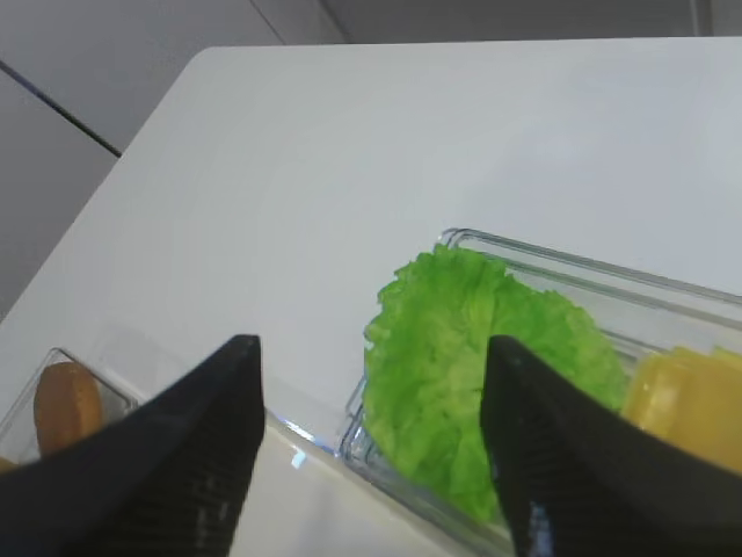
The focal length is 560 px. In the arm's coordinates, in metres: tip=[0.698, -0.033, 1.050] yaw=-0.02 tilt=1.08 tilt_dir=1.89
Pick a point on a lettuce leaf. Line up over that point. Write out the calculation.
Lettuce leaf: pixel (455, 298)
Where the gripper would land: (602, 530)
Offset right in the image ~ -0.035 m
Offset up in the image ~ 0.101 m
Image right, in the arm's axes = (cos(yaw), sin(yaw)) = (cos(-0.02), sin(-0.02)) = (1.000, -0.020)
Image up, in the arm's axes = (-sin(yaw), cos(yaw)) = (0.020, 1.000)
Move = offset right * image right + offset up * image up = -0.035 * (1.000, -0.020) + 0.101 * (0.020, 1.000) = (-0.033, 0.102) m
Goal = tip + move = (0.698, -0.033) + (-0.033, 0.102) = (0.665, 0.069) m
Length of the move = sqrt((-0.033)**2 + 0.102**2) = 0.107 m
Lined up to begin with (within 0.02 m)? 0.107 >= 0.02, so no
